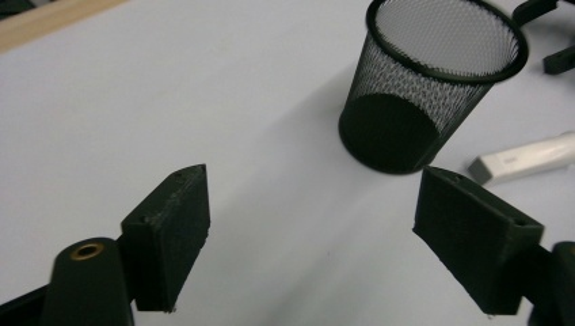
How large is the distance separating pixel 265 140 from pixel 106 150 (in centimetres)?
12.5

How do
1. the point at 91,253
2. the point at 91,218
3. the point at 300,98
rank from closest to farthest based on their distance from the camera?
the point at 91,253 → the point at 91,218 → the point at 300,98

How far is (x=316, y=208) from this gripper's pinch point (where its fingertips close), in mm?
101

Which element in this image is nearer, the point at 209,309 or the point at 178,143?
the point at 209,309

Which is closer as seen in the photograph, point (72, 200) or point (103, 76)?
point (72, 200)

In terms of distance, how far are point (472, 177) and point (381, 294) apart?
0.121 meters

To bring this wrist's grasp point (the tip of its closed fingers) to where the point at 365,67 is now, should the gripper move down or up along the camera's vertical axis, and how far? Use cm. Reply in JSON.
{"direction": "up", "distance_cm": 6.7}

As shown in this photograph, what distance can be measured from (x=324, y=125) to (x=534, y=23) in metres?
0.310

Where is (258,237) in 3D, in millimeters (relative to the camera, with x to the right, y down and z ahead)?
(-20, 50, 199)

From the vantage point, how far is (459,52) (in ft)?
0.650

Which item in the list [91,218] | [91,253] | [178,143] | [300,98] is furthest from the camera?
[300,98]

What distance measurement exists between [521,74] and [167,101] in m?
0.353

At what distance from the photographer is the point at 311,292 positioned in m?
0.182

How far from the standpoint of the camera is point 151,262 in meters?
0.067

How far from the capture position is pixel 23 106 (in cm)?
25.0

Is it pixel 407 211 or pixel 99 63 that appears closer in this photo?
pixel 407 211

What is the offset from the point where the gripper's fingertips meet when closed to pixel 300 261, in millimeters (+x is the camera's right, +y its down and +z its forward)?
(-1, 56, 78)

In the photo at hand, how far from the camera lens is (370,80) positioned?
7.14 inches

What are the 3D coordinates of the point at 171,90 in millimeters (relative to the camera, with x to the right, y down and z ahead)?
(-106, -66, 267)

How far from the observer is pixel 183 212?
0.078 m

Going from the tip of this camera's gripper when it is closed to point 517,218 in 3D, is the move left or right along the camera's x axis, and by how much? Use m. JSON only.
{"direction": "right", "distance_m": 0.041}

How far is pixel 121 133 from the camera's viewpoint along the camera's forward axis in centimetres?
23.9

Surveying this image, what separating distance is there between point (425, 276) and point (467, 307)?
2.9 cm

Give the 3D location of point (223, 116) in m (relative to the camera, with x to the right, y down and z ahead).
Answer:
(-0.056, -0.041, 0.254)

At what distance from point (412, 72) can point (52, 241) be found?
243 mm

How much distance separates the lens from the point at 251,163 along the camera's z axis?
228 millimetres

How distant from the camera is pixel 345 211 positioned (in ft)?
0.692
